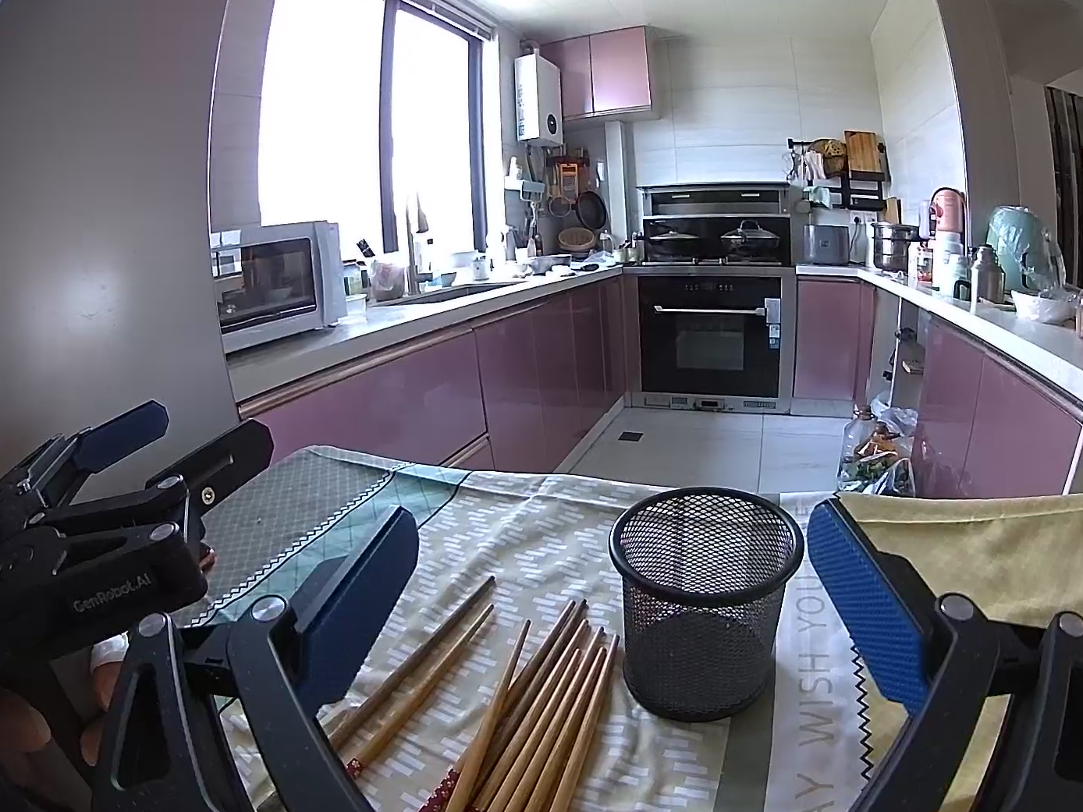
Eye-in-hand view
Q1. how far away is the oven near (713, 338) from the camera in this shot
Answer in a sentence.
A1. The distance between the lens and the oven near (713, 338) is 248.8 cm.

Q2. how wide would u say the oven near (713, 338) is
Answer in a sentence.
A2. The real-world width of the oven near (713, 338) is close to 84.4 cm.

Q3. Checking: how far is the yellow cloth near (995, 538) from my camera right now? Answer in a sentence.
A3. From where the picture was taken, the yellow cloth near (995, 538) is about 28.4 cm away.

